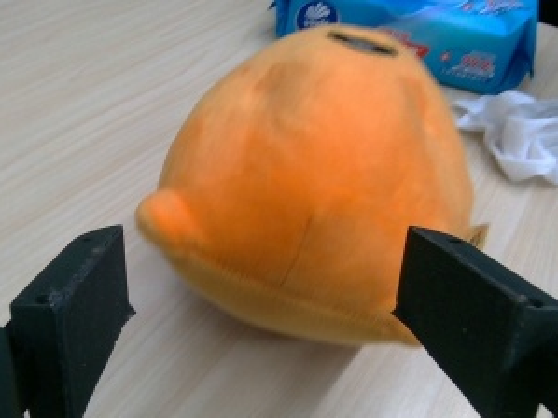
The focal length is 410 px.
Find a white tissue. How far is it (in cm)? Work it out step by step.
Location: (553, 139)
Opposite edges: (536, 175), (539, 101)
Size in pixels = √((539 − 536)² + (175 − 101)²) = 74 px
Real size ≈ 4.7 cm
Distance from the camera = focal length × real size ÷ size in pixels = 410 × 4.7 ÷ 74 = 26.0 cm
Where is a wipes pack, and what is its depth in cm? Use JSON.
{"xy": [471, 38], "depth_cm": 30.2}
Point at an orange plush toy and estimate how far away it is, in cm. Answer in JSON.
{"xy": [314, 163], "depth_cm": 12.9}
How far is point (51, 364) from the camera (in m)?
0.068
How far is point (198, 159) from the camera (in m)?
0.139
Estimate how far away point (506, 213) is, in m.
0.248
